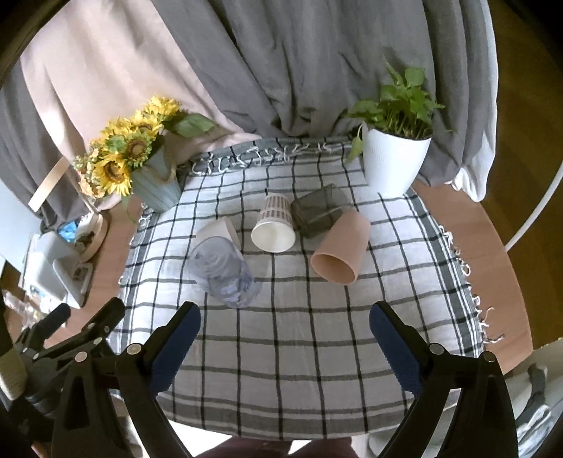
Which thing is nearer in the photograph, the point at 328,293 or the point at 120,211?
the point at 328,293

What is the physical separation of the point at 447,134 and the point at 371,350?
1.468 ft

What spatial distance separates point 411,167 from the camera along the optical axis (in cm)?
34.8

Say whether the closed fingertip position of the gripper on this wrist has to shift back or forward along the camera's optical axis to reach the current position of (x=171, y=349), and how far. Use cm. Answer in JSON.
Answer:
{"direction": "back", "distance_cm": 5.5}

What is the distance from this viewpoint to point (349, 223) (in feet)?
1.083

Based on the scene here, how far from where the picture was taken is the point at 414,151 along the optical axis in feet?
1.020

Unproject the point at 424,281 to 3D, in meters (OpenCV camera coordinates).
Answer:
(0.239, 0.067, 0.311)

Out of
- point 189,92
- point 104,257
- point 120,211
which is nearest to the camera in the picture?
point 189,92

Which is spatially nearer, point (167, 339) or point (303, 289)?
point (167, 339)

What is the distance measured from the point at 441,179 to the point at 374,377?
45.5cm

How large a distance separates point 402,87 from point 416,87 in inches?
1.54

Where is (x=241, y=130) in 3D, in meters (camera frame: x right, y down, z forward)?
(-0.123, -0.318, 0.551)

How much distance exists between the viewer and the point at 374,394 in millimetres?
231

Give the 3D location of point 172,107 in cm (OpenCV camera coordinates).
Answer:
(-24.3, -29.1, 35.5)

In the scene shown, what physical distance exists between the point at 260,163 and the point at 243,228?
8.18 inches

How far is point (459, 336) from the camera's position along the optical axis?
0.796 ft

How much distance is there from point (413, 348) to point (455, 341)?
30.9 cm

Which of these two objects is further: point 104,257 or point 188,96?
point 104,257

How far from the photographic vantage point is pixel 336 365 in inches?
10.52

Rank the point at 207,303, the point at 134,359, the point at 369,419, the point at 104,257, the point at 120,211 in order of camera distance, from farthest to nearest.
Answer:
1. the point at 120,211
2. the point at 104,257
3. the point at 207,303
4. the point at 369,419
5. the point at 134,359

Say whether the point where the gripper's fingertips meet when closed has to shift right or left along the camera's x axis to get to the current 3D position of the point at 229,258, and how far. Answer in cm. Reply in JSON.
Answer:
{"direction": "left", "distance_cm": 6.7}

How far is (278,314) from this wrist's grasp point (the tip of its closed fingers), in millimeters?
210

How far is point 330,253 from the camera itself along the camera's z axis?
29.1 cm

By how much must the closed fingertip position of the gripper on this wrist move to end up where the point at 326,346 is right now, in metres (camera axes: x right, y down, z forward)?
(0.059, 0.115, 0.157)

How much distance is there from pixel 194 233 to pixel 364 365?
414 mm

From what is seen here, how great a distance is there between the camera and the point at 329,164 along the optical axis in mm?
508

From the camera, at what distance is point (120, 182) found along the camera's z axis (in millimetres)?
327
